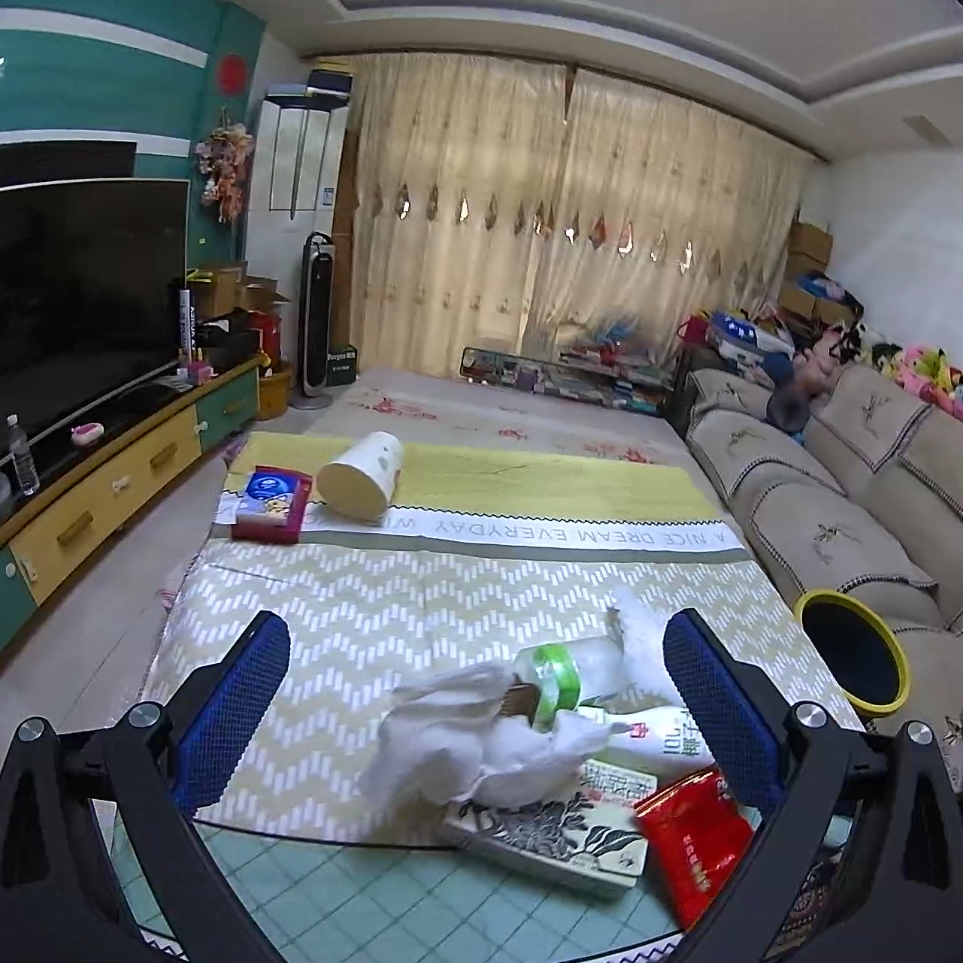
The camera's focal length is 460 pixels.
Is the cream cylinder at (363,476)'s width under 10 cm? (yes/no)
Yes
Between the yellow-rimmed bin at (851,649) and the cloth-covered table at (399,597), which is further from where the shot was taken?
yellow-rimmed bin
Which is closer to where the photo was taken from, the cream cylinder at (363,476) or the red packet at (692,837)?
red packet
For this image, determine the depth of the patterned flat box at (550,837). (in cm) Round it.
19
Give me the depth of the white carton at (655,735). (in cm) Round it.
24
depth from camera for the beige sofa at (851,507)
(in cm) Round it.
126
